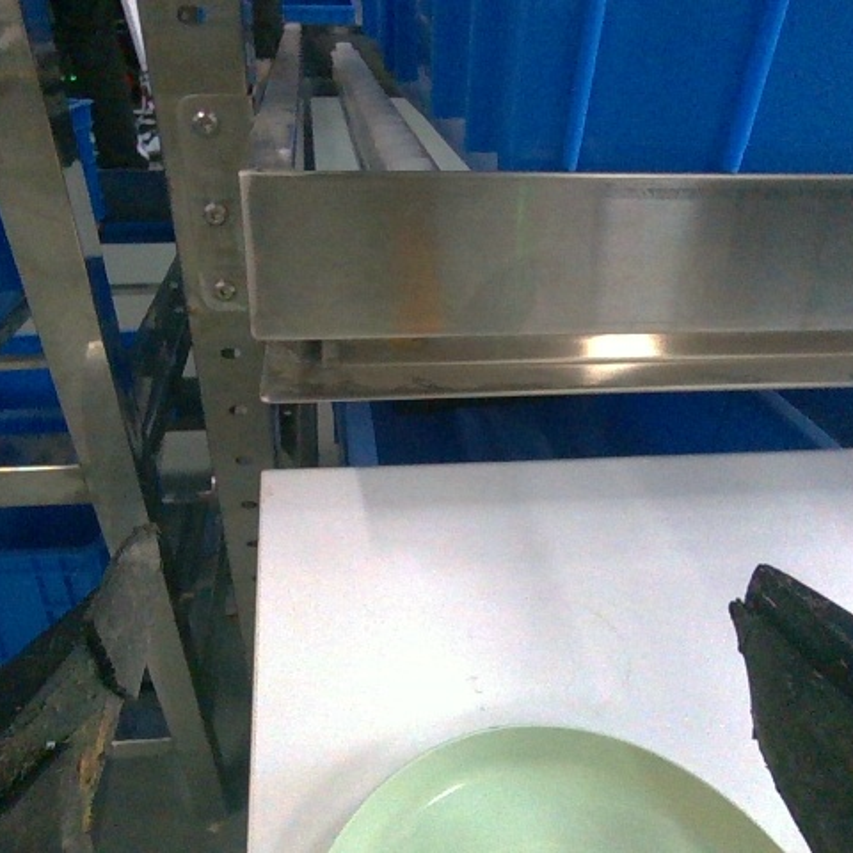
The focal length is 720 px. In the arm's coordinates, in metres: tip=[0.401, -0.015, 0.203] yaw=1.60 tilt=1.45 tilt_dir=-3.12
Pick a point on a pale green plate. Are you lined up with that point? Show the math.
Pale green plate: pixel (558, 800)
Where the gripper would land if it went straight down: below the image
Error right in the image ≈ 0.063 m
Error up in the image ≈ 0.064 m
Image right, in the arm's axes = (cos(yaw), sin(yaw)) = (cos(1.60), sin(1.60)) = (-0.029, 1.000)
Image up, in the arm's axes = (-sin(yaw), cos(yaw)) = (-1.000, -0.029)
Move = error right · image right + error up · image up = 0.063 · (-0.029, 1.000) + 0.064 · (-1.000, -0.029) = (-0.066, 0.061) m
Target = tip + move = (0.401, -0.015) + (-0.066, 0.061) = (0.335, 0.046) m
Distance to move = √((-0.066)² + 0.061²) = 0.090 m
Lined up (within 0.02 m)? 0.090 ≥ 0.02, so no
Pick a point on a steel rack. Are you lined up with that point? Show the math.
Steel rack: pixel (59, 356)
Where the gripper would land if it went straight down: below the image
Error right in the image ≈ -0.191 m
Error up in the image ≈ 0.302 m
Image right, in the arm's axes = (cos(yaw), sin(yaw)) = (cos(1.60), sin(1.60)) = (-0.029, 1.000)
Image up, in the arm's axes = (-sin(yaw), cos(yaw)) = (-1.000, -0.029)
Move = error right · image right + error up · image up = -0.191 · (-0.029, 1.000) + 0.302 · (-1.000, -0.029) = (-0.296, -0.200) m
Target = tip + move = (0.401, -0.015) + (-0.296, -0.200) = (0.105, -0.215) m
Distance to move = √((-0.296)² + (-0.200)²) = 0.357 m
Lined up (within 0.02 m)? 0.357 ≥ 0.02, so no
